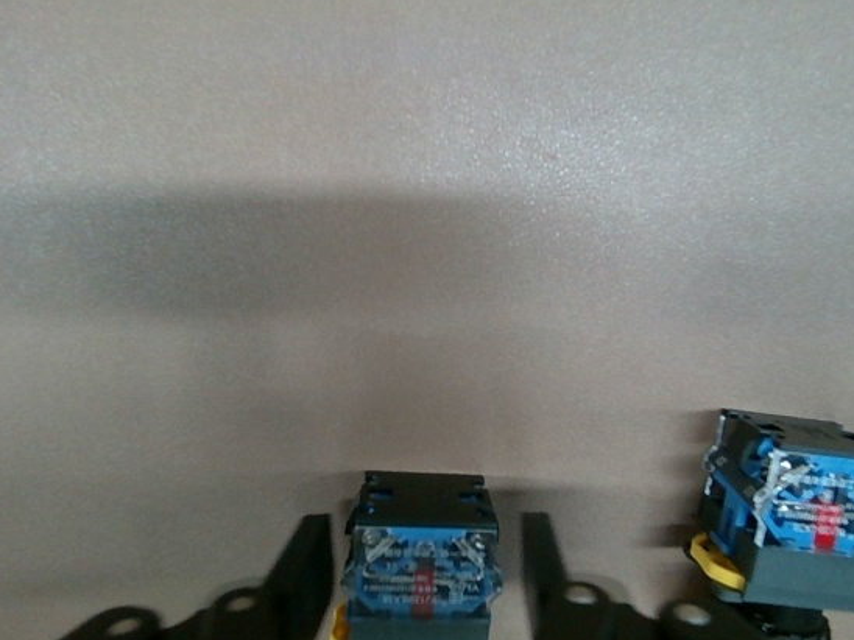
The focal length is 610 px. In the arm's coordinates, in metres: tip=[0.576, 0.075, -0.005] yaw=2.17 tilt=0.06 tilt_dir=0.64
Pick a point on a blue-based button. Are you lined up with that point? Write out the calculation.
Blue-based button: at (424, 576)
Going straight down, the gripper lands at: (425, 542)
Gap right in the picture ≈ 0.001 m
Gap up in the picture ≈ 0.007 m (measured parallel to the ground, though from here the point appears below the landing spot)
Picture right, in the arm's axes = (cos(yaw), sin(yaw)) = (cos(2.17), sin(2.17)) = (-0.564, 0.826)
Picture up, in the arm's axes = (-sin(yaw), cos(yaw)) = (-0.826, -0.564)
Move = gap right × picture right + gap up × picture up = 0.001 × (-0.564, 0.826) + 0.007 × (-0.826, -0.564) = (-0.006, -0.003) m
New position = tip + move = (0.576, 0.075) + (-0.006, -0.003) = (0.570, 0.072) m
Distance to move = √((-0.006)² + (-0.003)²) = 0.007 m
Lined up (within 0.02 m)? 0.007 < 0.02, so yes
